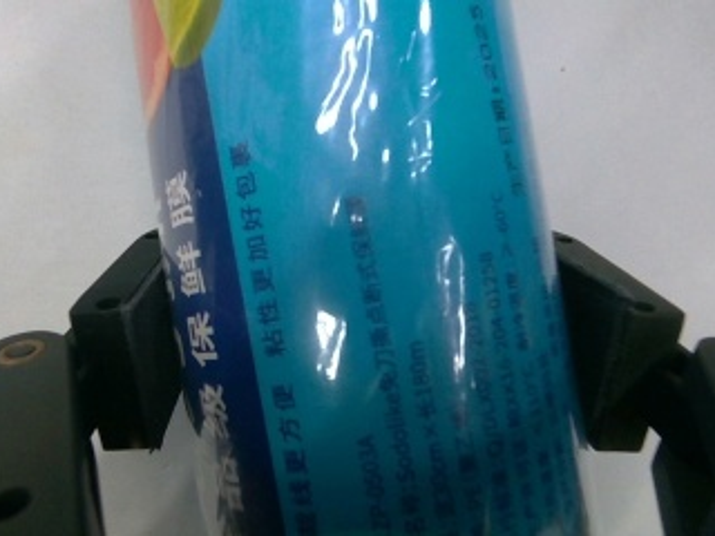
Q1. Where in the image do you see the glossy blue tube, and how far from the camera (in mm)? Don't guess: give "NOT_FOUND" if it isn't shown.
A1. (351,278), 58 millimeters

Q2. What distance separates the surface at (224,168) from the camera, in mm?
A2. About 59 millimeters

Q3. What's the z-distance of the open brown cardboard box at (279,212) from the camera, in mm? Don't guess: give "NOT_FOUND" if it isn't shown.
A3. NOT_FOUND

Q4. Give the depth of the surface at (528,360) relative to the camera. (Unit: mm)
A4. About 64 millimeters

